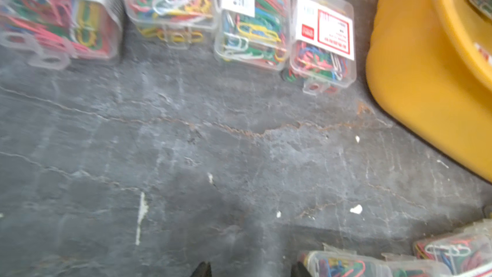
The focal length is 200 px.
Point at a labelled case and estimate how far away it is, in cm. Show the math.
Pixel: (173, 10)
Edges: (128, 14), (219, 14)
Apparent size = 219 - 128 = 91 px
Physical size: about 5.1 cm
Depth = focal length * physical size / apparent size = 200 * 5.1 / 91 = 11.2 cm
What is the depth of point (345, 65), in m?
0.14
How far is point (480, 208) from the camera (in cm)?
19.0
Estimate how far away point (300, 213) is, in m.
0.13
